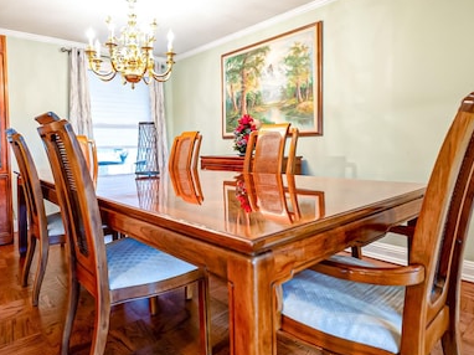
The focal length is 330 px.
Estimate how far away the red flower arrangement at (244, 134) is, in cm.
324.4
